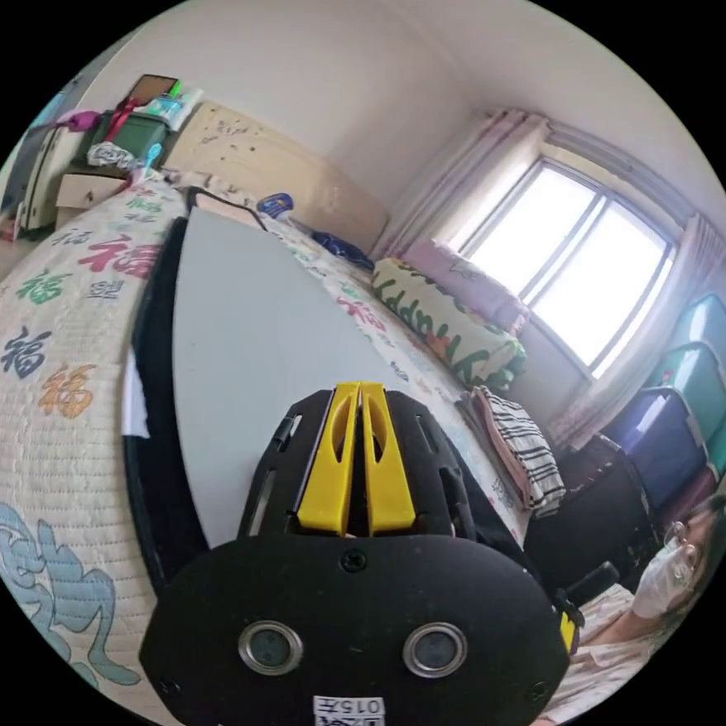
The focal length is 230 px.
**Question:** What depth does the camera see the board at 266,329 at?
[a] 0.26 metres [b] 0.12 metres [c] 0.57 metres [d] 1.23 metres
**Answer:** [c]

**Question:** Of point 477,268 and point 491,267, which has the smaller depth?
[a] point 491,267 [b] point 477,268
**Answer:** [b]

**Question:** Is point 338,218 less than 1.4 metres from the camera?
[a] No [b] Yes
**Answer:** [a]

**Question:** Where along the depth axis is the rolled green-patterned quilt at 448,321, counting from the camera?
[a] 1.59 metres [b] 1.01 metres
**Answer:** [a]

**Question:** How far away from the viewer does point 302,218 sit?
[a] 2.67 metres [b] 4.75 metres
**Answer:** [a]

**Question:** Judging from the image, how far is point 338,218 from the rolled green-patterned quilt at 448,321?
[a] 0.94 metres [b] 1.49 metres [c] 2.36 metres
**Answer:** [c]

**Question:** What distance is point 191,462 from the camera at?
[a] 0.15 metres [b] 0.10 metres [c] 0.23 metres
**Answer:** [c]

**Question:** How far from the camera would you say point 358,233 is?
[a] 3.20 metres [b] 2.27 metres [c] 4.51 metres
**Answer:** [a]

